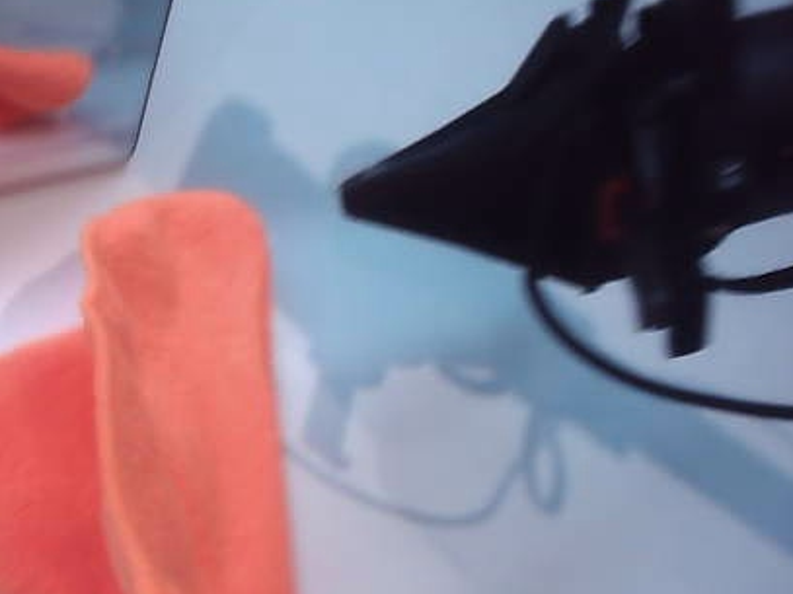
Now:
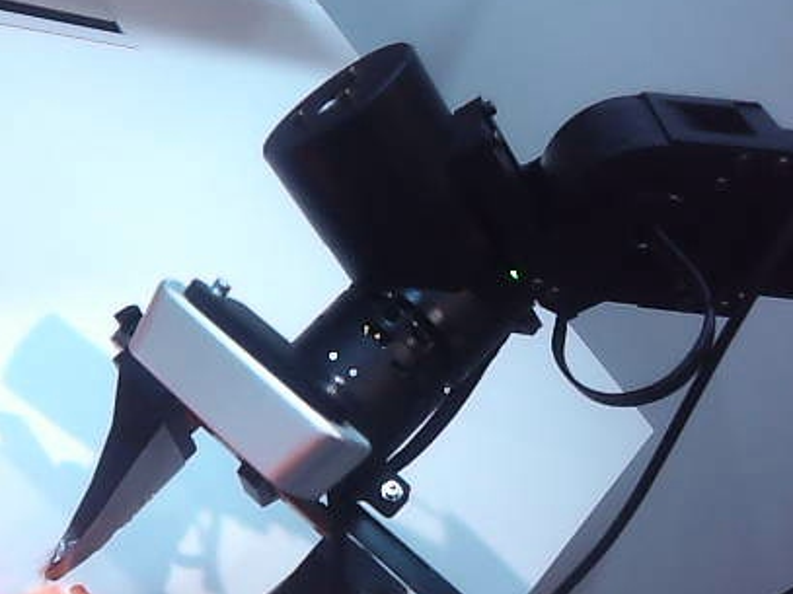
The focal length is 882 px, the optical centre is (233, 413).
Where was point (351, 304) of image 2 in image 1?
moved
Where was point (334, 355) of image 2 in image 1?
moved
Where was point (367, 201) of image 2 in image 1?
moved
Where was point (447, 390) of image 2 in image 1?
moved
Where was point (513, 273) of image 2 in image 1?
moved
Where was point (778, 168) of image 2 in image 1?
moved
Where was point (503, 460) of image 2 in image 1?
out of view
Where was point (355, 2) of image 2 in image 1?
out of view
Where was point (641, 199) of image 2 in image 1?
moved
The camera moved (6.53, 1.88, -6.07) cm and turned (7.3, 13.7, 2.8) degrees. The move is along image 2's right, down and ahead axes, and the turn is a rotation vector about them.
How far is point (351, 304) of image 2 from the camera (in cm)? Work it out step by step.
Match in image 1: it moved, so can't triangulate
Depth ≈ 32.4 cm
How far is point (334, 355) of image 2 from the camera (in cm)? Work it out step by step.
Match in image 1: it moved, so can't triangulate
Depth ≈ 31.3 cm
